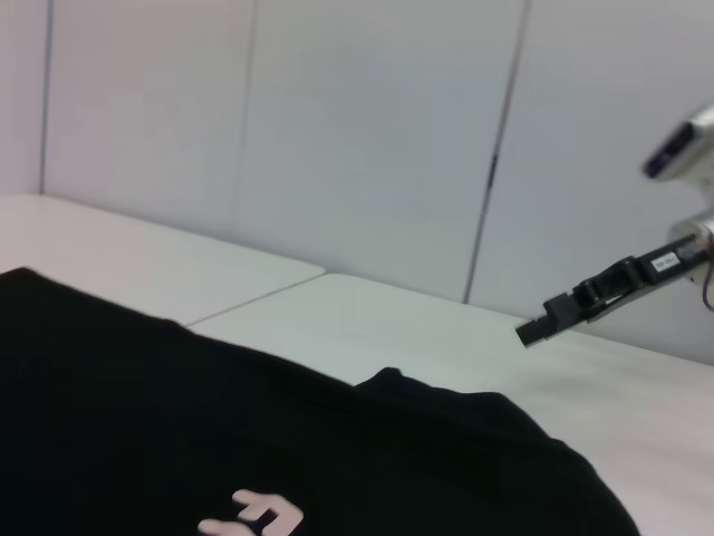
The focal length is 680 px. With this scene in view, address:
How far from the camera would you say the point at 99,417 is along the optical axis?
0.472 metres

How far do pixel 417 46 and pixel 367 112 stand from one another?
0.105 meters

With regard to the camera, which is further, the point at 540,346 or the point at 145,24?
the point at 145,24

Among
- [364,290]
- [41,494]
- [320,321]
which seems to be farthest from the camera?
[364,290]

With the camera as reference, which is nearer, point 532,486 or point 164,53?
point 532,486

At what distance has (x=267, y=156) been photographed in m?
0.983

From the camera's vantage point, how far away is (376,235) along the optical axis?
938 millimetres

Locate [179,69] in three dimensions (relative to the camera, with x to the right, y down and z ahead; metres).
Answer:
(-0.252, -0.300, 1.013)

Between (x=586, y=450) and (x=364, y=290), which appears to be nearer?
(x=586, y=450)

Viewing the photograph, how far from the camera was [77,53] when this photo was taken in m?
1.078

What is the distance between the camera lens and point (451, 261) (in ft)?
2.960

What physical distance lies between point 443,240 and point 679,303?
290mm

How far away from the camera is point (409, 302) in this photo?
871 mm

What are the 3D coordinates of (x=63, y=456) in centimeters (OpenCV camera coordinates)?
(-17.5, 11.3, 42.1)

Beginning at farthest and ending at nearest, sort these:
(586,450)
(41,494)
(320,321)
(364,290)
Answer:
1. (364,290)
2. (320,321)
3. (586,450)
4. (41,494)

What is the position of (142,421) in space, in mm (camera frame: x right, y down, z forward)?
(-143, 103, 473)

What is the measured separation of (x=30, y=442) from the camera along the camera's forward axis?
0.429 meters

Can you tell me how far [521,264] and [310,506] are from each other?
542 mm

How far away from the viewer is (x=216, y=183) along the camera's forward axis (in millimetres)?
1025

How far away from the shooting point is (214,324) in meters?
0.691

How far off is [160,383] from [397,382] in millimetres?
201

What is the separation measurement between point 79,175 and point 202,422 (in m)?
0.771

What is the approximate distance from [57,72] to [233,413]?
0.827 m
